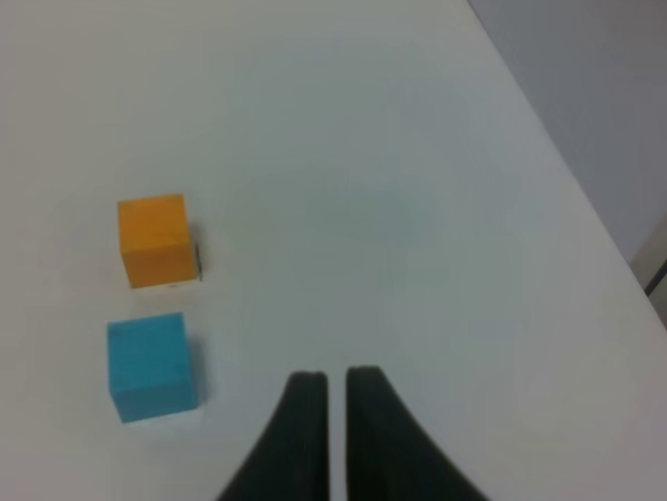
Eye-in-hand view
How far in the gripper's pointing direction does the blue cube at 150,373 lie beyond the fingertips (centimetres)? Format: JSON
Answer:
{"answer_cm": 20.6}
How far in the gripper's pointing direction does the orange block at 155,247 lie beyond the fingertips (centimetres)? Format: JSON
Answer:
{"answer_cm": 27.8}
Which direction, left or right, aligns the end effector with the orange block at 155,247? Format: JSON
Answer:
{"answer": "left"}
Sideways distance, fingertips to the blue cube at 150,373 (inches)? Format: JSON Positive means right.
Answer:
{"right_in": -3.1}
